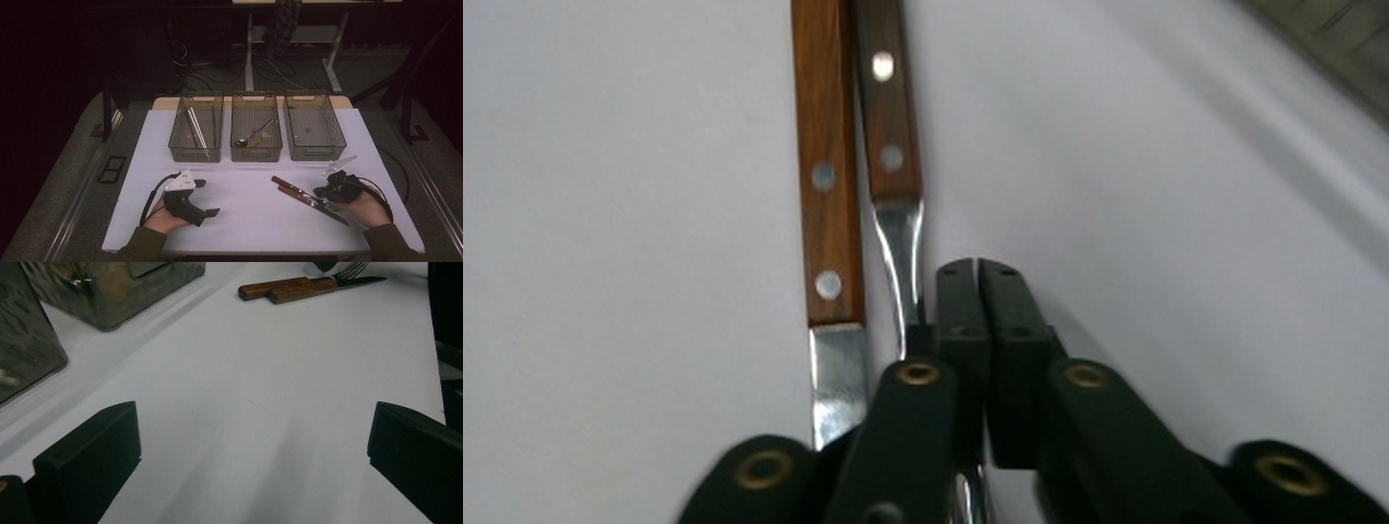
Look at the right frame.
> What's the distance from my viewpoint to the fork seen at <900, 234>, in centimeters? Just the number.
12.1
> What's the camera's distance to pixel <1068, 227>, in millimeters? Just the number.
123
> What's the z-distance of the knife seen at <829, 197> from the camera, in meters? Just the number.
0.117
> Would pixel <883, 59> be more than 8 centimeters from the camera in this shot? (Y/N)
Y
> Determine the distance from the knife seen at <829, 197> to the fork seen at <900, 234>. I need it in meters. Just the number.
0.020
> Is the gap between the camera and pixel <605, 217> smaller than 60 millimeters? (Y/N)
N
